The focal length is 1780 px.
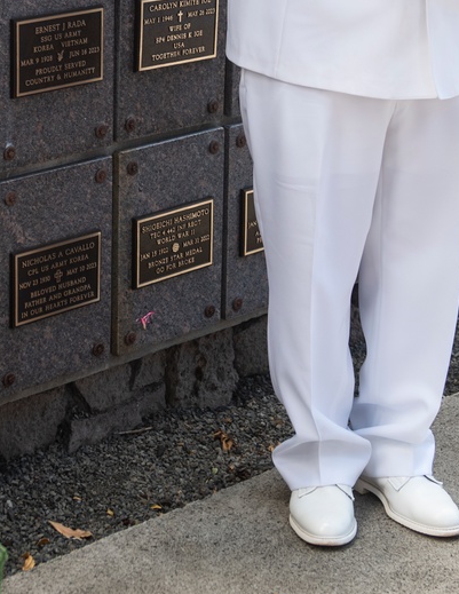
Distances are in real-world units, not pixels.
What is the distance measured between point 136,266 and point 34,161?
0.40 m

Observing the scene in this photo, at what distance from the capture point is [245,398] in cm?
419

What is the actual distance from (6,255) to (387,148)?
0.78 meters

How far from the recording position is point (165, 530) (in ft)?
11.4

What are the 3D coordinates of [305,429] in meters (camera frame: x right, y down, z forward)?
(0.14, 0.25, 3.43)

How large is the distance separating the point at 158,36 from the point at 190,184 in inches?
14.4

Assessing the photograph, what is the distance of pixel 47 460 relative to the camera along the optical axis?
12.4 ft

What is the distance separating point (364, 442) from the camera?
11.5 feet

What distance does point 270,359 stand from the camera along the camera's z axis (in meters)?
3.46

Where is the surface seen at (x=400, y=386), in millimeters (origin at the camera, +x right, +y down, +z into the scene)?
(332, 172, 3538)

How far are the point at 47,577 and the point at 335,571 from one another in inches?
20.9

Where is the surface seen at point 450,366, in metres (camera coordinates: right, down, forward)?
(0.54, 0.17, 4.45)

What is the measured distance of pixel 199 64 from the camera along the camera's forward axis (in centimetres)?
378

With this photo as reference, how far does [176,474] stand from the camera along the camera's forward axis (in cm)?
380

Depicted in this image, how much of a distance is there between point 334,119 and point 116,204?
0.65 meters

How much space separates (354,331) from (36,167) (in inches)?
47.5

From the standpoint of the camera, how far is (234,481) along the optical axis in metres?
3.78

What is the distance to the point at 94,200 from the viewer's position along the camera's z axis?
12.0 feet
